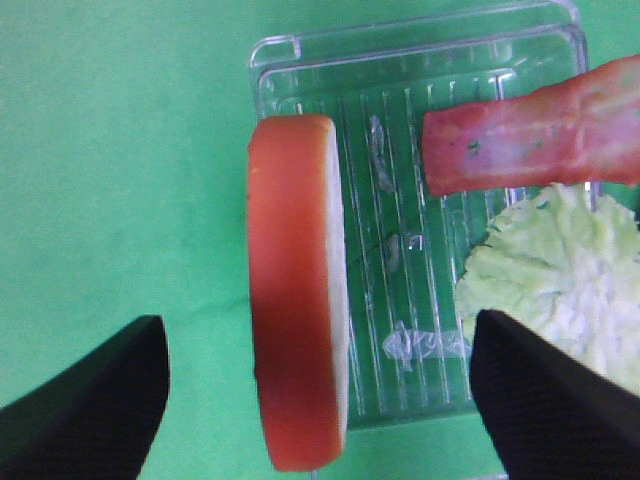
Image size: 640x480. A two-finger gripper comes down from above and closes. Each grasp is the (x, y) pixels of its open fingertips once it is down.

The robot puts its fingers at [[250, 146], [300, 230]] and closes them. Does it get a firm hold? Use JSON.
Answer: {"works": false, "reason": "misses"}

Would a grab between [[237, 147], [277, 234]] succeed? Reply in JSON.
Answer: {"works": false, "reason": "misses"}

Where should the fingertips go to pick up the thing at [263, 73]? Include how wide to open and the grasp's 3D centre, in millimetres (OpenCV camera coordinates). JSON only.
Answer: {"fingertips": [[269, 50], [302, 112]], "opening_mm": 32, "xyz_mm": [-15, -64, 230]}

